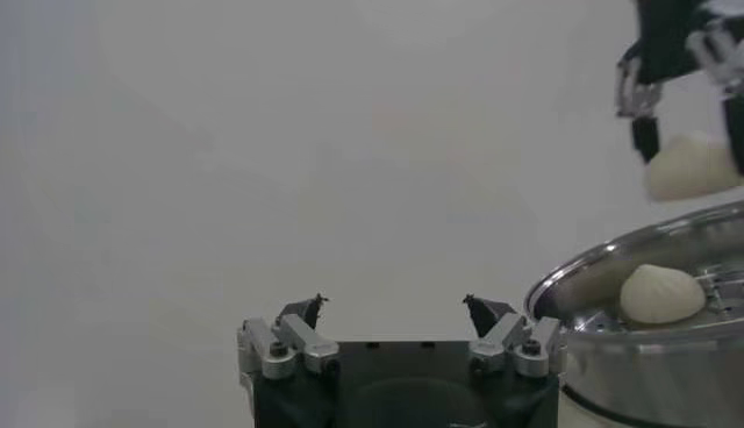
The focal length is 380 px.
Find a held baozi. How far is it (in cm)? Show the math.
Location: (695, 165)
Edge pixels: (683, 135), (697, 197)
Span in pixels = sqrt((697 - 683)**2 + (197 - 135)**2) = 64 px
True span ~ 5.4 cm
Depth = focal length * true span / span in pixels = 380 * 5.4 / 64 = 32.1 cm
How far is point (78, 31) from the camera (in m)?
0.590
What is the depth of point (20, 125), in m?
0.578
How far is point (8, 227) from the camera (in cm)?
57.2
